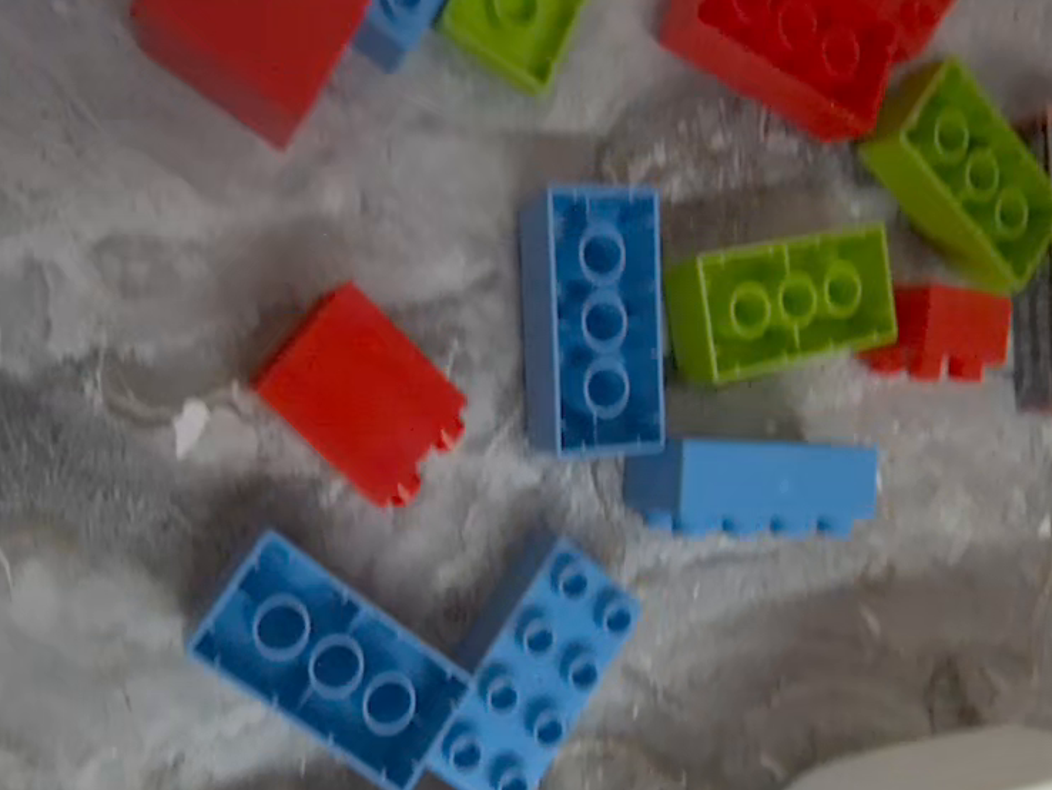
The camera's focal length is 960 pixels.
Suppose the blue lego seen at (586,236) stays put and the small red lego seen at (349,378) is blown away from it. Would the small red lego seen at (349,378) drift to the right in the photo? Return JSON. Answer: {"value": "no"}
Keeping the small red lego seen at (349,378) visible while masking the blue lego seen at (586,236), from which side of the image should a card slide in: right or left? Return JSON. Answer: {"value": "right"}
Counting pixel rows from the top of the image, which of the blue lego seen at (586,236) or the small red lego seen at (349,378) has the higher row index? Return JSON. Answer: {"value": "the small red lego"}
